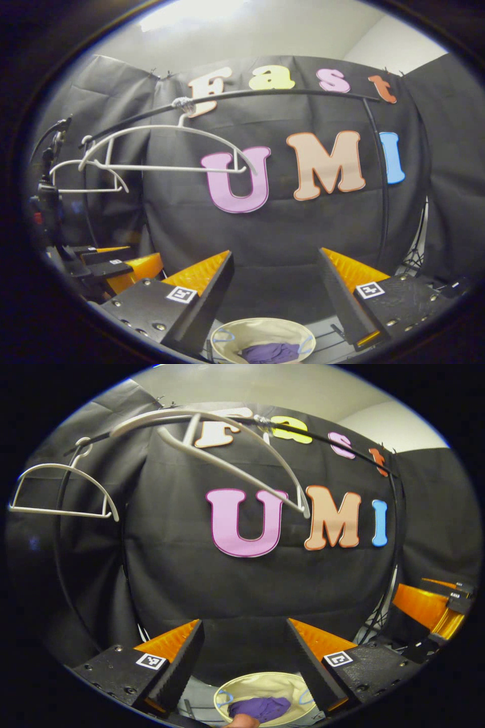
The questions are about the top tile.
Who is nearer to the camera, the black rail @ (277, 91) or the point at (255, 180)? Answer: The black rail @ (277, 91)
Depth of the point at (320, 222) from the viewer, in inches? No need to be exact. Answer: 23 inches
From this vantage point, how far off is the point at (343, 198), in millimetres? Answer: 565 millimetres
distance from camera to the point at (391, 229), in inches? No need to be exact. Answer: 19 inches
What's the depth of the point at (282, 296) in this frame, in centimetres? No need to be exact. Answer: 57 centimetres
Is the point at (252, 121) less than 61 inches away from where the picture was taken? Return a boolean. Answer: True
